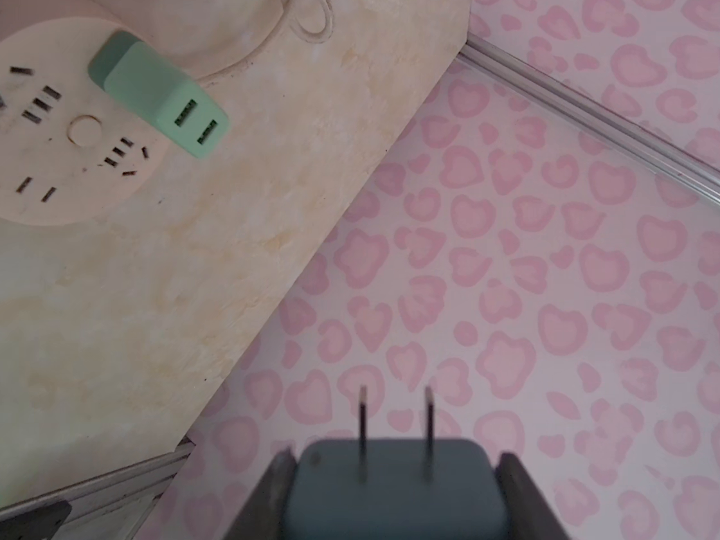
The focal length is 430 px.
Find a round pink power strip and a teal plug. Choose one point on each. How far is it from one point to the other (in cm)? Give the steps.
Round pink power strip: at (47, 150), depth ≈ 19.6 cm
Teal plug: at (146, 83), depth ≈ 18.4 cm
Gap across the image ≈ 5.7 cm
Depth gap = 19.6 - 18.4 = 1.2 cm
Total distance = sqrt(gap across the image^2 + depth gap^2) = sqrt(5.7^2 + 1.2^2) = 5.8 cm
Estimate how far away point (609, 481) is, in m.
0.582
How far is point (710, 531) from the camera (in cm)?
55.9
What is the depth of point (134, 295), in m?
0.344
